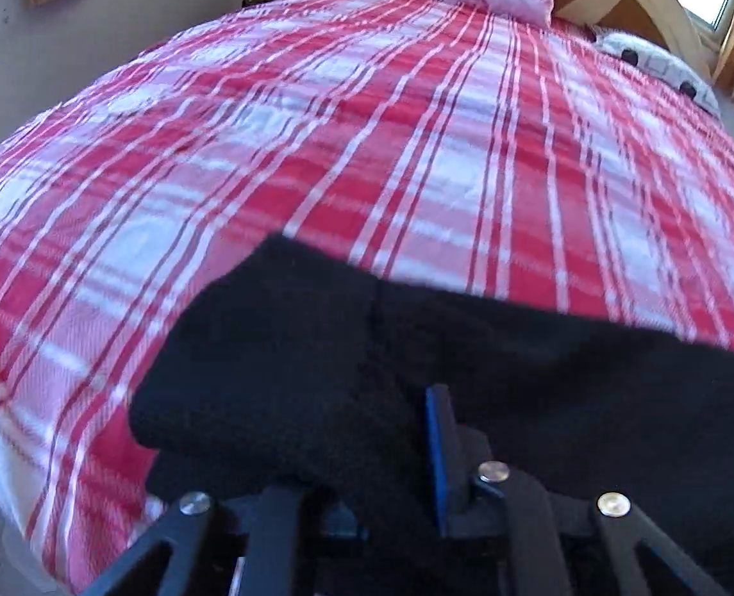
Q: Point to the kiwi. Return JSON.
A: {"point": null}
Q: distance from camera to point x=182, y=509, in centimetres? Return JSON.
A: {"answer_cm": 6.5}
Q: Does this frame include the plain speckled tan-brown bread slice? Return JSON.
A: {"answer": false}
Q: Point x=186, y=97 is how far from the camera, in centimetres? Return JSON.
A: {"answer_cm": 32.2}
Q: how far away is the red plaid bedspread at x=416, y=149 from the camera in this shot
(in centimetres) Return JSON.
A: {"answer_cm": 30.7}
Q: Give me the depth of the black pants at x=576, y=392. (in centimetres) Return JSON.
A: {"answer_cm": 16.7}
